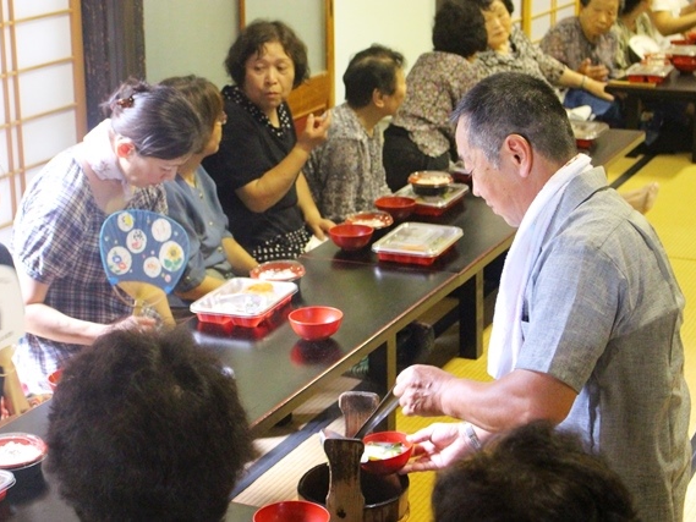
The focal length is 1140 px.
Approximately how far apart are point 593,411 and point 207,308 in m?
1.31

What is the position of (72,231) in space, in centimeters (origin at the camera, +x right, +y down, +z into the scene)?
(-75, -8, 309)

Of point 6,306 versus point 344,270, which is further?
point 344,270

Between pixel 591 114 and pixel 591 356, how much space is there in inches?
198

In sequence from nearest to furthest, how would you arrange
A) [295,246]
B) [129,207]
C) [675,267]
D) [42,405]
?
[42,405] → [129,207] → [295,246] → [675,267]

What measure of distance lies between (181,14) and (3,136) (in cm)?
120

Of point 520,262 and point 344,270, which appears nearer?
point 520,262

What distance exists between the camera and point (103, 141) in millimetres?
3098

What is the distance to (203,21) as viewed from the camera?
526cm

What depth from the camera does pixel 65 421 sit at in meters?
1.53

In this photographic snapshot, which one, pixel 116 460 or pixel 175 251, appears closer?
pixel 116 460

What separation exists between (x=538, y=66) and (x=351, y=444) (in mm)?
4521

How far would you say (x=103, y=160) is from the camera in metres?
3.09

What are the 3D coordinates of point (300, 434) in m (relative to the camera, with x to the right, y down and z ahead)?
(-0.16, 0.58, 3.83)

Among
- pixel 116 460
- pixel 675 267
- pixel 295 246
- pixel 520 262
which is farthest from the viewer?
pixel 675 267

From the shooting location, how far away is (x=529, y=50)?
20.5 feet

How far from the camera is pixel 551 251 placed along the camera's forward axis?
206 centimetres

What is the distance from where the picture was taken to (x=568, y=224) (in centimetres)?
208

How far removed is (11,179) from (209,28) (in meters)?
1.44

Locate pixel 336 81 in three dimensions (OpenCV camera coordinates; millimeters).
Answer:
(-65, -1061, 6707)

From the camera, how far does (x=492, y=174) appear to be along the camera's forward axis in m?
2.18

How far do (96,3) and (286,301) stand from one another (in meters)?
1.88

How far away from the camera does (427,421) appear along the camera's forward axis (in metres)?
3.88
